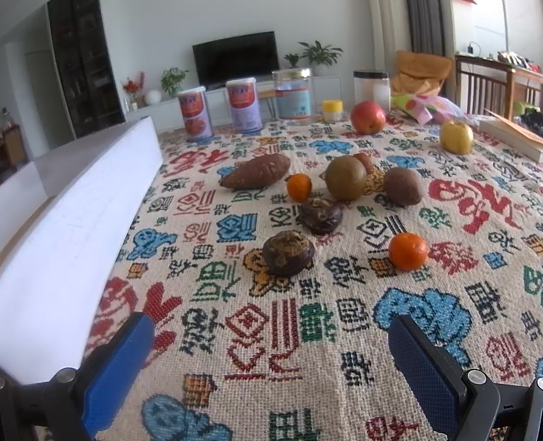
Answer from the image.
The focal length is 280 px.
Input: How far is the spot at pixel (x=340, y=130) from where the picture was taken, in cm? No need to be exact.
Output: 54 centimeters
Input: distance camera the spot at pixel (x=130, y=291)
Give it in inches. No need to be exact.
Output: 9 inches
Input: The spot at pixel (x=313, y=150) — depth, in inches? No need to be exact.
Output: 18 inches
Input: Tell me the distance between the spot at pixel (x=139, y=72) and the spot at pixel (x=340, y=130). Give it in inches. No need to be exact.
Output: 120 inches
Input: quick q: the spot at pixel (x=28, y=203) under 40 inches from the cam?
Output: yes
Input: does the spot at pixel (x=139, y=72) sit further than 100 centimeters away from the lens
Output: yes
